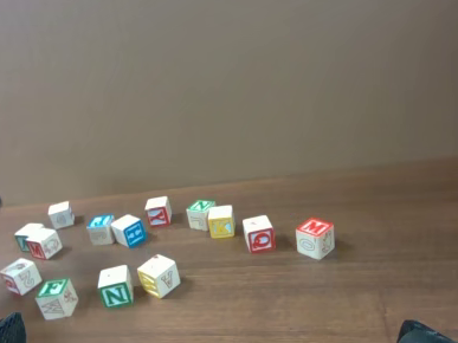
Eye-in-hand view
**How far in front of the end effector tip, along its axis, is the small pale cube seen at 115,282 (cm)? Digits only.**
24.4

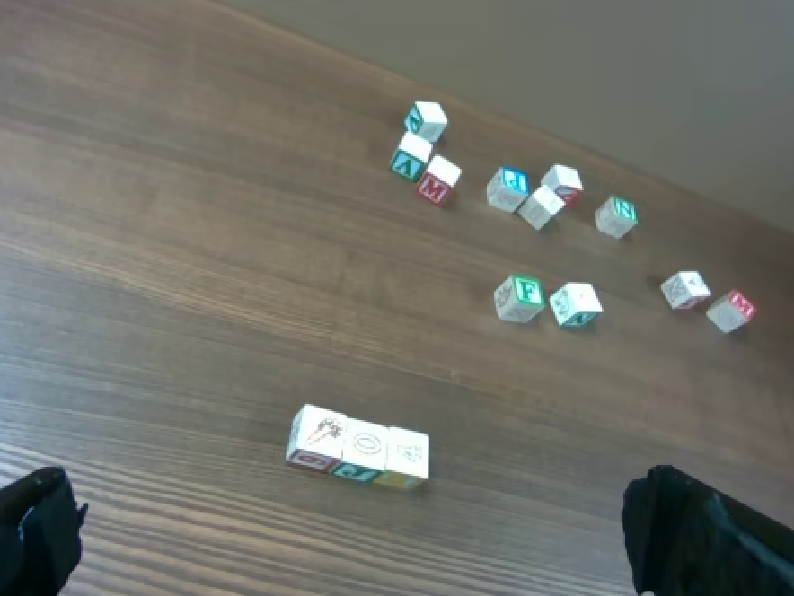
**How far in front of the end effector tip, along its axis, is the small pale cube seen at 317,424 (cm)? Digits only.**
22.4

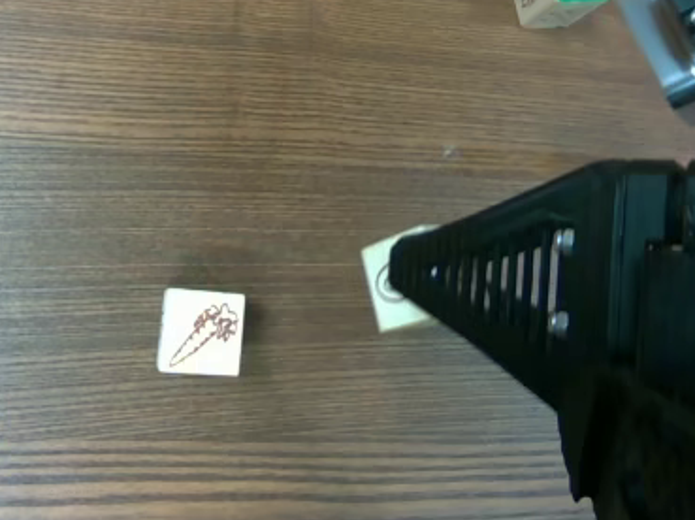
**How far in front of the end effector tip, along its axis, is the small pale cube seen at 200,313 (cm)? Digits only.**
11.0

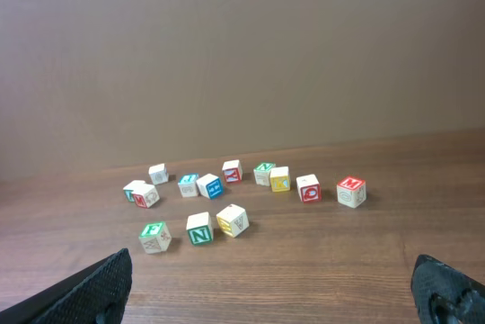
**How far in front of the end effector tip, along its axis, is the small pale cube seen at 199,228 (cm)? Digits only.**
24.2

